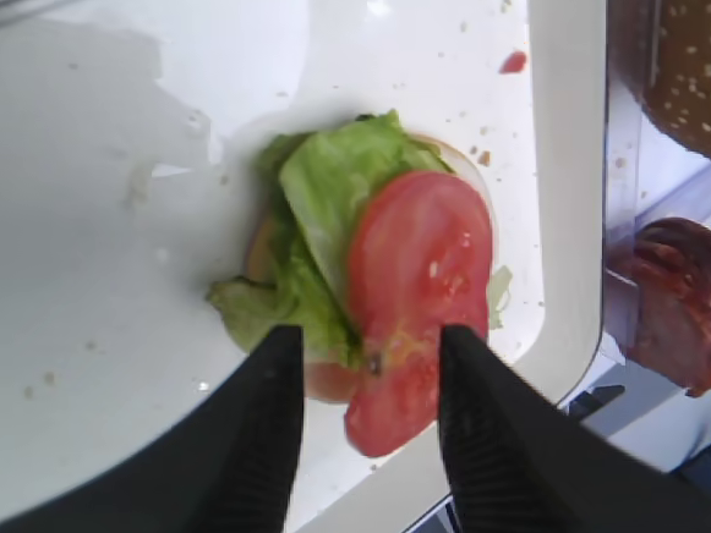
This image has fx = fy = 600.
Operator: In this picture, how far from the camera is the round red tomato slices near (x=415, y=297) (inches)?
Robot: Roughly 6.3 inches from the viewpoint.
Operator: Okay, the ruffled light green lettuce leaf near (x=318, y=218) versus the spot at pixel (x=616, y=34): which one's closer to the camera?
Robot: the ruffled light green lettuce leaf near (x=318, y=218)
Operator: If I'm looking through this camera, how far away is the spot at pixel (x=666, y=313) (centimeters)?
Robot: Roughly 24.7 centimeters.
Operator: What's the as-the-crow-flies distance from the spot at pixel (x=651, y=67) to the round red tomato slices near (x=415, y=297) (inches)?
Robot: Roughly 4.4 inches in a straight line.
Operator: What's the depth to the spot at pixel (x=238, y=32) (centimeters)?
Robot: Around 14.2 centimeters.
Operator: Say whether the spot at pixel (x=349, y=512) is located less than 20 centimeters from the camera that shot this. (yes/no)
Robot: no
